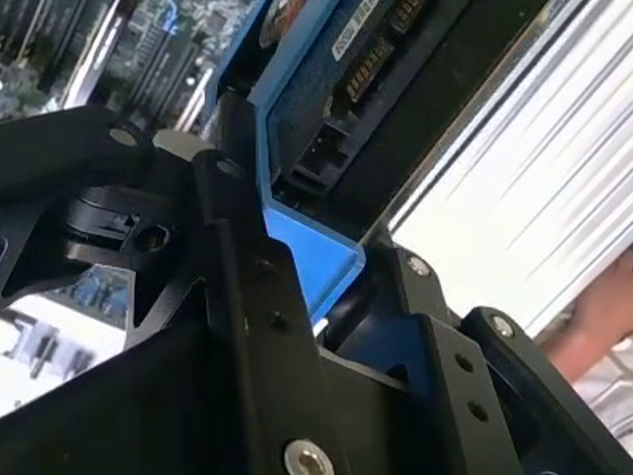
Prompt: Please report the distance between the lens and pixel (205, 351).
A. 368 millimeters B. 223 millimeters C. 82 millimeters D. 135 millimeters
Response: C.

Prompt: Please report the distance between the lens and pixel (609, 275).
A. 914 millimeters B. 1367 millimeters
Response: A.

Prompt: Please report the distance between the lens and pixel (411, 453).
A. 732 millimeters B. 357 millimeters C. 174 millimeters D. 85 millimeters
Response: D.

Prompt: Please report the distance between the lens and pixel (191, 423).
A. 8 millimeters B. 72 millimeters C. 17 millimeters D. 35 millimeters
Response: B.

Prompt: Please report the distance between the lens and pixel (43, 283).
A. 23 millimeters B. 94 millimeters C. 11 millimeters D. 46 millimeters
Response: B.

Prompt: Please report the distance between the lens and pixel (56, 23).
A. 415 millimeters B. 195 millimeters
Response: A.

